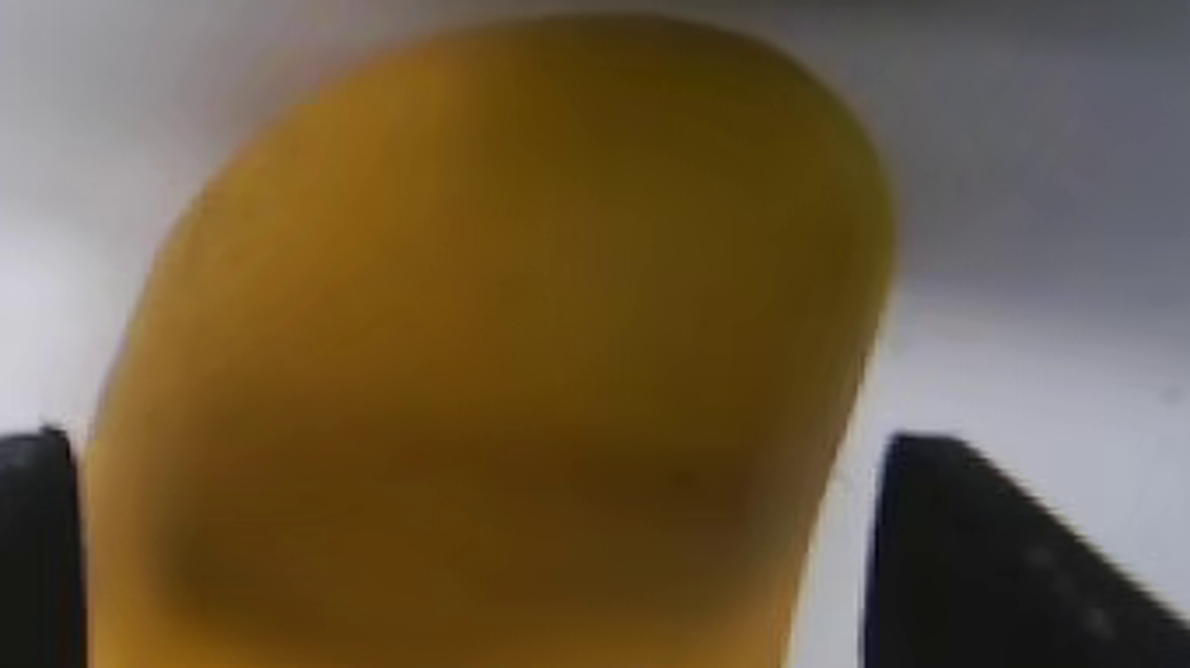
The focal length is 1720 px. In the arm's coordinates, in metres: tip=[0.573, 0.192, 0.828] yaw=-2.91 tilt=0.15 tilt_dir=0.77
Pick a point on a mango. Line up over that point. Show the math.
Mango: at (502, 375)
Spot straight below the gripper: (487, 423)
Error right in the image ≈ 0.001 m
Error up in the image ≈ 0.003 m
Image right, in the arm's axes = (cos(yaw), sin(yaw)) = (cos(-2.91), sin(-2.91)) = (-0.973, -0.230)
Image up, in the arm's axes = (-sin(yaw), cos(yaw)) = (0.230, -0.973)
Move = error right · image right + error up · image up = 0.001 · (-0.973, -0.230) + 0.003 · (0.230, -0.973) = (0.000, -0.003) m
Goal = tip + move = (0.573, 0.192) + (0.000, -0.003) = (0.573, 0.189) m
Distance to move = √(0.000² + (-0.003)²) = 0.003 m
Lined up already (within 0.02 m)? 0.003 < 0.02, so yes
